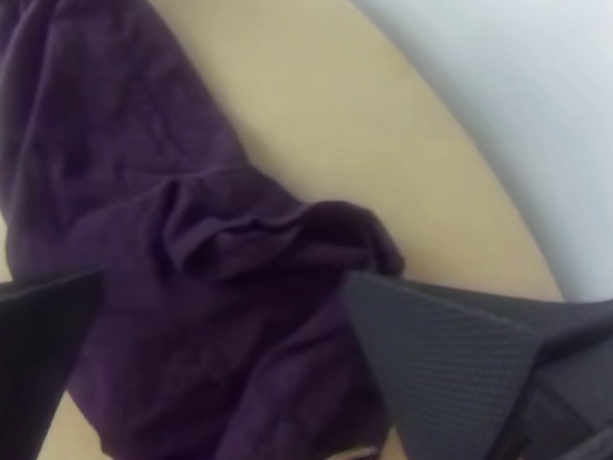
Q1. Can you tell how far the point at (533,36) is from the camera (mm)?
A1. approximately 309 millimeters

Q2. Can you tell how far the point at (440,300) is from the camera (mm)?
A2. approximately 71 millimeters

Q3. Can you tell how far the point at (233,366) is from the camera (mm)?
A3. approximately 208 millimeters

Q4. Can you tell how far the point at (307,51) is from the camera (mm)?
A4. approximately 305 millimeters

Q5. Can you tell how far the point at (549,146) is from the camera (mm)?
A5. approximately 372 millimeters

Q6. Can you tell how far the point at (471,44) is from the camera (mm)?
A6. approximately 376 millimeters

